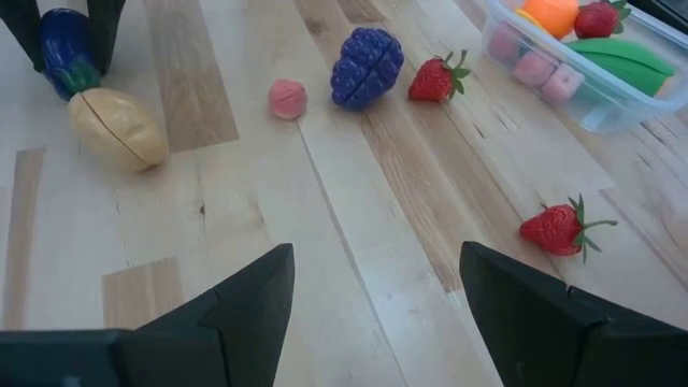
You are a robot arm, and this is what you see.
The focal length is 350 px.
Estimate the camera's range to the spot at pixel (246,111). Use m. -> 0.261
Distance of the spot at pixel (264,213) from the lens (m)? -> 0.219
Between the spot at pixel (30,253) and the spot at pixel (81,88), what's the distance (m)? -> 0.115
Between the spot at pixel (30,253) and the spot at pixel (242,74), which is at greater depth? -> spot at pixel (242,74)
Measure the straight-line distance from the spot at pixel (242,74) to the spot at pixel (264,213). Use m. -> 0.130
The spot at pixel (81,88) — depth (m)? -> 0.236
